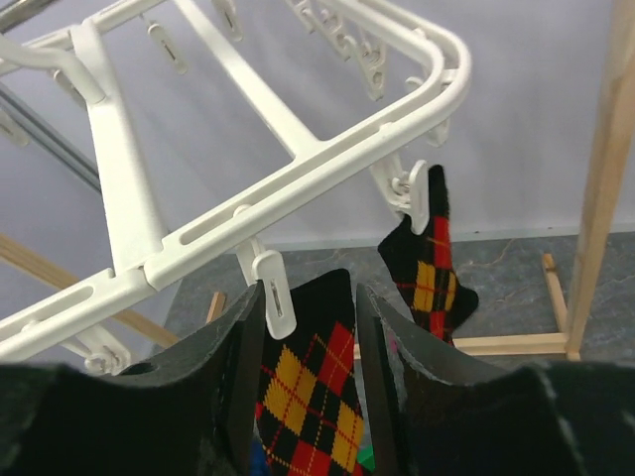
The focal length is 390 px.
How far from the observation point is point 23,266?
0.46 meters

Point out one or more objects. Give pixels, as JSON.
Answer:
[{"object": "sock", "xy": [308, 397]}, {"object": "hanger", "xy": [298, 188]}]

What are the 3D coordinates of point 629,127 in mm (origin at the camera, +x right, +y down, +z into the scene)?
(176, -62, 215)

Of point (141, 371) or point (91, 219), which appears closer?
point (141, 371)

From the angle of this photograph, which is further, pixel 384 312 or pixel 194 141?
pixel 194 141

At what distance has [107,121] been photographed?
0.768 ft

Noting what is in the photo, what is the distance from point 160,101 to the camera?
1.937ft

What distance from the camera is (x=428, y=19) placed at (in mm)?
406

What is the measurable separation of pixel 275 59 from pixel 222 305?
0.49 m

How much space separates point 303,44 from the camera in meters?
0.46

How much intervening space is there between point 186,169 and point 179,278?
59.9cm

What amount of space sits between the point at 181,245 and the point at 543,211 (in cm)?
59.2

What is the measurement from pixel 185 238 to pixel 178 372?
103 millimetres

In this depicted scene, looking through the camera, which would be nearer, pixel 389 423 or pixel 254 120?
pixel 389 423

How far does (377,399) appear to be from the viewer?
0.10 meters

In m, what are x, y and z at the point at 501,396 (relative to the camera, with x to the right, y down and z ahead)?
(0.020, 0.017, 0.041)

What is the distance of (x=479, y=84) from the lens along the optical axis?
0.45m

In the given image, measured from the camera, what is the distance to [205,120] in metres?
0.60
